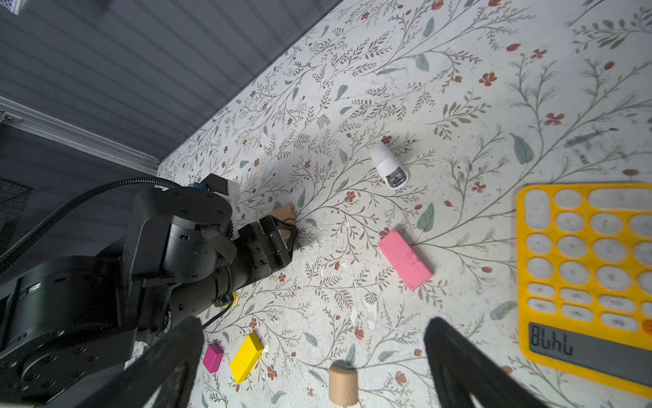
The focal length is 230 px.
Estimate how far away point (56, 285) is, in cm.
16.5
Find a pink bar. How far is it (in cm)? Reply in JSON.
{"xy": [404, 259], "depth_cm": 25.5}
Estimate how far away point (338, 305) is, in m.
0.301
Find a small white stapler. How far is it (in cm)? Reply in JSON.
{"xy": [387, 165], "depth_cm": 26.4}
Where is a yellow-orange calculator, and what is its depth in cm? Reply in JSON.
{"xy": [581, 276], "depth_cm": 17.8}
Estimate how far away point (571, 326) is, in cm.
17.3
